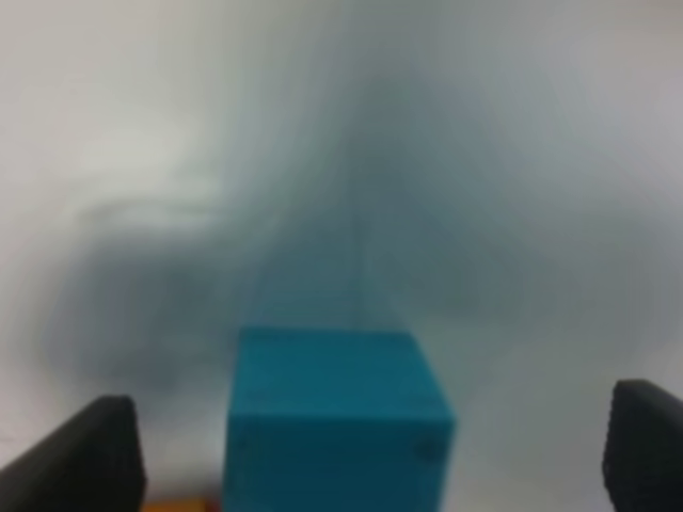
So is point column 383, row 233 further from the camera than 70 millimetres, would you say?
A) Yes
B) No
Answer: A
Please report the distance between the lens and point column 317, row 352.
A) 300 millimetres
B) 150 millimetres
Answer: B
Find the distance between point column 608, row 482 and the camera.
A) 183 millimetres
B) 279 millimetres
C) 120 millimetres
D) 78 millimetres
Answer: C
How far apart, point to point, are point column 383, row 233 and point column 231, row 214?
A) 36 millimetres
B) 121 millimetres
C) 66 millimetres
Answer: A
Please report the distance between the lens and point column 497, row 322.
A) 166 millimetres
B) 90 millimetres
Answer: A
